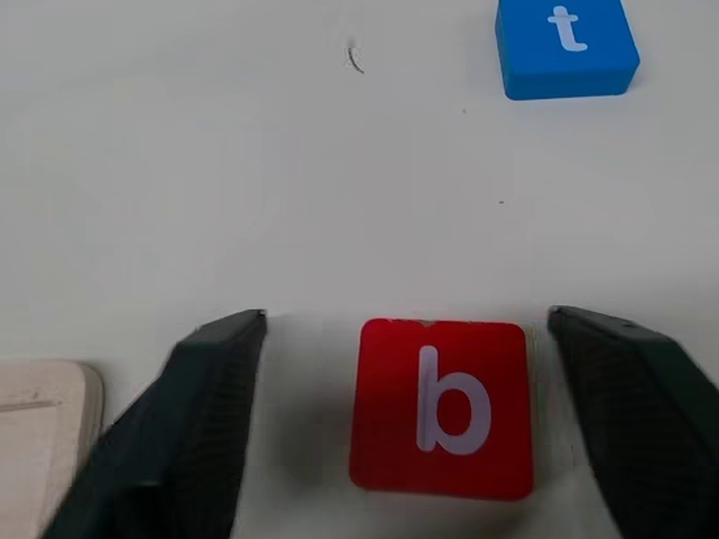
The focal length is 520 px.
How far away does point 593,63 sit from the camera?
128 millimetres

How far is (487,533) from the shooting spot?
0.09m

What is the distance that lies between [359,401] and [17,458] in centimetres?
7.3

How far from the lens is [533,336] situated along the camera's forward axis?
0.351 feet

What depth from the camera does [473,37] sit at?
151mm

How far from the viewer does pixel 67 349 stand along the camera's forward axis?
0.382 feet

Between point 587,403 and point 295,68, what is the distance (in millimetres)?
121

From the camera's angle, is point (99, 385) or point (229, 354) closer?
point (229, 354)

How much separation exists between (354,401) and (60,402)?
0.06 meters

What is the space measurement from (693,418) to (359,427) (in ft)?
0.18

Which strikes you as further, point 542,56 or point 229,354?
point 542,56

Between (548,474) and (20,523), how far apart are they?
10.3 cm

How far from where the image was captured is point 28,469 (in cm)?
10.5

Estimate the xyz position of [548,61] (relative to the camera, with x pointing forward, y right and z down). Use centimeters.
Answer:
(12.9, 4.7, -5.2)

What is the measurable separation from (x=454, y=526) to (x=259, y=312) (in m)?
0.05

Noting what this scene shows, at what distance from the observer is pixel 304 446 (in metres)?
0.10

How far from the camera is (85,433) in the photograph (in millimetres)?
105

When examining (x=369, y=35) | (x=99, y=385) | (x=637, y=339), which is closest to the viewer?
(x=637, y=339)

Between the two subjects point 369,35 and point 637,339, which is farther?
point 369,35

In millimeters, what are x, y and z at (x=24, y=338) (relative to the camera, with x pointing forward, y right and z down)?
(118, -78, 16)

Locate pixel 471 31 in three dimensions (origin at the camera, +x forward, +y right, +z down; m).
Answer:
(0.151, 0.033, -0.069)

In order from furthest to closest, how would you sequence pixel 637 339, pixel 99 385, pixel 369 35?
1. pixel 369 35
2. pixel 99 385
3. pixel 637 339

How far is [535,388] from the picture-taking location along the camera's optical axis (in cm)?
10.3
